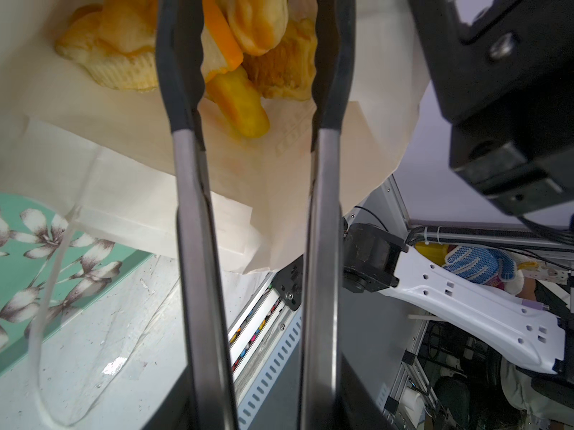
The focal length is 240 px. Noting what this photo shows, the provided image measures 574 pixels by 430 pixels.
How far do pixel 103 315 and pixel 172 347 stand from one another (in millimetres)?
88

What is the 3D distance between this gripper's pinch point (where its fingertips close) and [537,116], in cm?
12.0

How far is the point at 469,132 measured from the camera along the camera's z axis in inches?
3.84

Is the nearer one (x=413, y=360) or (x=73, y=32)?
(x=73, y=32)

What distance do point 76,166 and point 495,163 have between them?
208 millimetres

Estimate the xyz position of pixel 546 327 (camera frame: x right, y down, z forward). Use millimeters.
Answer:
(308, 125, 315)

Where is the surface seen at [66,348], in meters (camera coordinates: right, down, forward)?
(-0.217, 0.123, 0.224)

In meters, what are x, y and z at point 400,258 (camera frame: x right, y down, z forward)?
(0.146, 0.053, 0.330)

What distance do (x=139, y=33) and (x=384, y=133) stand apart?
168 mm

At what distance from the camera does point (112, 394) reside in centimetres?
25.1

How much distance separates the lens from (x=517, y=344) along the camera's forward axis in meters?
0.308

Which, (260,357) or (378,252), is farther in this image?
(260,357)

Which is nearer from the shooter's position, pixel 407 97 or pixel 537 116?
pixel 537 116

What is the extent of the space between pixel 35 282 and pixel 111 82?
0.184 metres

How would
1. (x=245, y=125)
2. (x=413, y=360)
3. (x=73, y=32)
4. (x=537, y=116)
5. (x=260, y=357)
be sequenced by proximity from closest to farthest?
1. (x=537, y=116)
2. (x=73, y=32)
3. (x=245, y=125)
4. (x=260, y=357)
5. (x=413, y=360)

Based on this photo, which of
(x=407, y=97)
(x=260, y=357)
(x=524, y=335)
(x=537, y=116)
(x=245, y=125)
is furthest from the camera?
(x=260, y=357)

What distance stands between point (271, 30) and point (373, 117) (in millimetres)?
78

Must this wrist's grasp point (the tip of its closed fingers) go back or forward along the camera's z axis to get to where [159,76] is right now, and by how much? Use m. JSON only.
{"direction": "back", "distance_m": 0.027}

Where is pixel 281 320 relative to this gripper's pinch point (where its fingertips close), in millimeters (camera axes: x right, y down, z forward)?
(-3, 115, 312)

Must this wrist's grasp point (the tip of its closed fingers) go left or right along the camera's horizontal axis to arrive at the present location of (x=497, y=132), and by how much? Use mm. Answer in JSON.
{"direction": "right", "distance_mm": 79}

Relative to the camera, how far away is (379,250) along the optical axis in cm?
33.2

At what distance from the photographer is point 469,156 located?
92 mm

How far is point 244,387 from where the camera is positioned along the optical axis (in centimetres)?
36.3

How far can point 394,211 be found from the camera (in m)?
0.644

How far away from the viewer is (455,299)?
1.040 feet

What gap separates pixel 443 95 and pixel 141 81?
0.607 ft

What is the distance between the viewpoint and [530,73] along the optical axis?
0.277 ft
